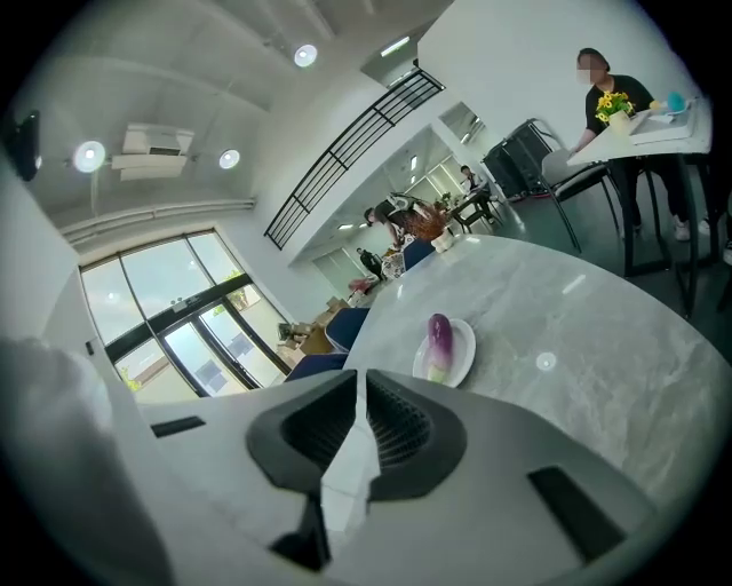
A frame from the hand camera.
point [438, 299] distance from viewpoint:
0.51 m
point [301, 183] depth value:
4.14 m
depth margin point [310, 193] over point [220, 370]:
1.68 m
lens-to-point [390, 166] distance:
3.87 m
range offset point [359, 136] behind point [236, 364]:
0.52 m
